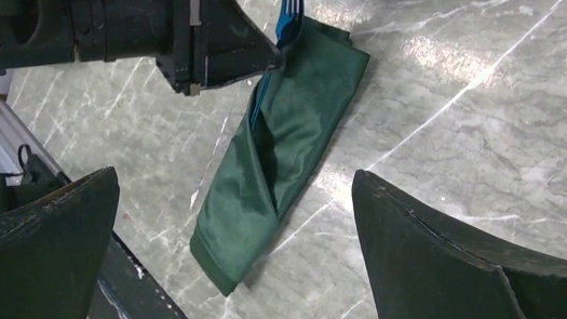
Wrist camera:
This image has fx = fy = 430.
Find the depth of the cloth at pixel column 269, row 162. Measure in cm. No need to be exact. Tell me briefly.
Around 38 cm.
From the image, estimate how long the cloth at pixel column 269, row 162 really is. Measure in cm. No need to be exact. Tell me briefly.
It measures roughly 25 cm.
Say the depth of the blue fork at pixel column 288, row 27. Measure in cm. No need to be exact. Tell me briefly.
The depth is 35 cm.
